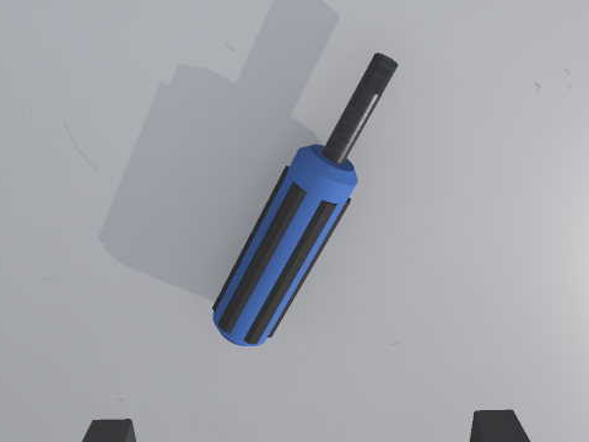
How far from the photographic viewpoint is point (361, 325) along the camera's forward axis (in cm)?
24.4

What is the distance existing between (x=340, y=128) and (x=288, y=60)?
0.027 metres

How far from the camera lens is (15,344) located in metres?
0.250

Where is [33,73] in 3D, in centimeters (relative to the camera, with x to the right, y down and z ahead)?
(-8.0, -4.5, 20.2)

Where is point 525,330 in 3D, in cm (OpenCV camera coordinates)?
(8.7, 4.1, 24.4)

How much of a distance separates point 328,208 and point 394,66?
0.046 metres

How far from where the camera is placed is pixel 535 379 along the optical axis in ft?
0.836

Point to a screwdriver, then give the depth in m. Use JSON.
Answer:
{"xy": [297, 222], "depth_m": 0.200}

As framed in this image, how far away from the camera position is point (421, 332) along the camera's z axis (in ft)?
0.804

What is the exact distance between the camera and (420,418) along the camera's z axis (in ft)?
0.869

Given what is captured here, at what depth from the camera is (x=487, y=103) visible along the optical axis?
8.04 inches

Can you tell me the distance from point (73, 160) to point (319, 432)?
14.6 centimetres

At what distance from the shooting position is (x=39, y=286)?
23.8 centimetres

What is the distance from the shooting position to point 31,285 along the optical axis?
0.780 feet
